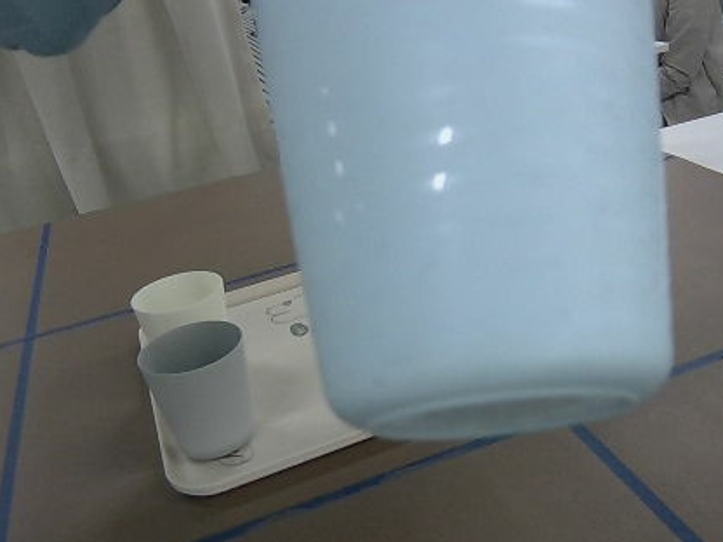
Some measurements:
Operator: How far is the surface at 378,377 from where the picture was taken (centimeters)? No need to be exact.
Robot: Approximately 15 centimeters.
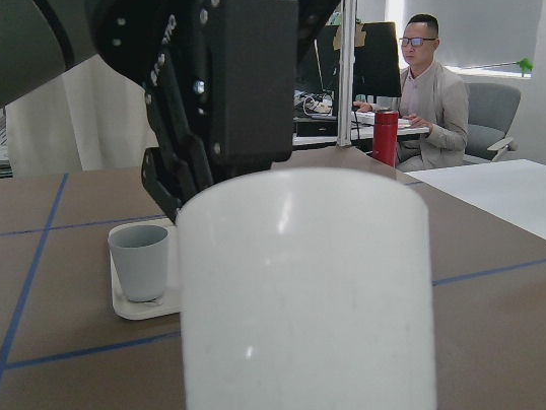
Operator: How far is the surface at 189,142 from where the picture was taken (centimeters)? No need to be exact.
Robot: Approximately 20 centimeters.
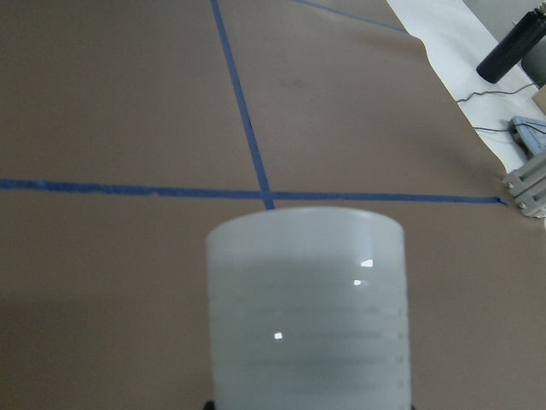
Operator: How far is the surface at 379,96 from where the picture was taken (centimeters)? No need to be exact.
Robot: Approximately 57 centimeters.
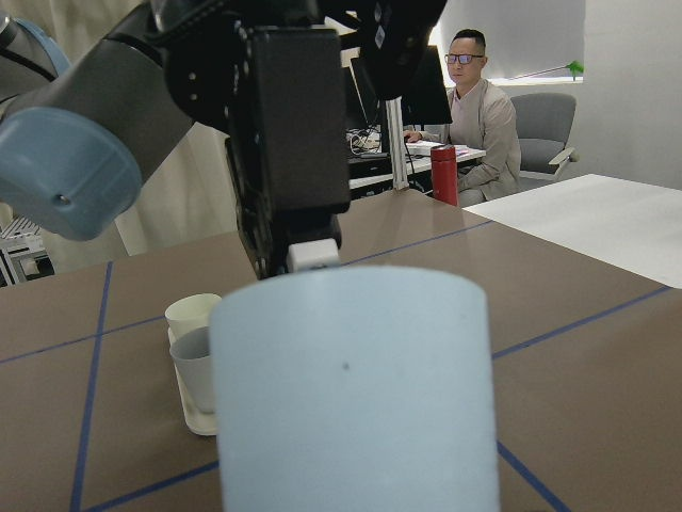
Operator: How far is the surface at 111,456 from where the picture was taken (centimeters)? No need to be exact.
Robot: Approximately 55 centimeters.
